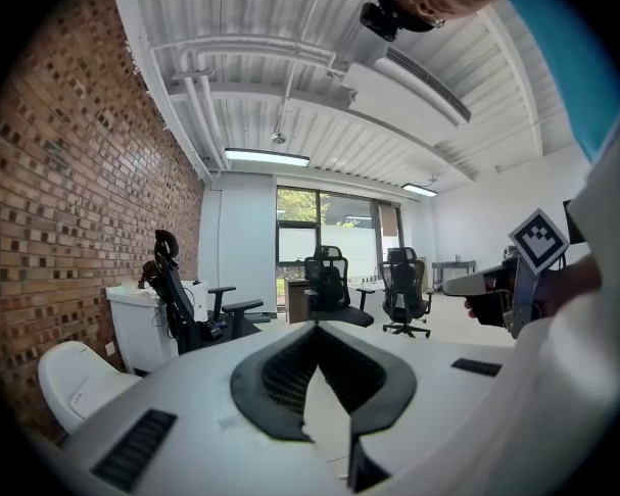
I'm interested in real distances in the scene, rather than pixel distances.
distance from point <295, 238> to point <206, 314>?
~218.1 cm.
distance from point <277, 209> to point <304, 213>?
~61.5 cm.
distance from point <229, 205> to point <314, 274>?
~214.6 cm.
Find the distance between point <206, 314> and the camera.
~160.1 cm.
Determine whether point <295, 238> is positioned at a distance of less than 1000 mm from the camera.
No.
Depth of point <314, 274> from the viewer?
~168.0 cm.
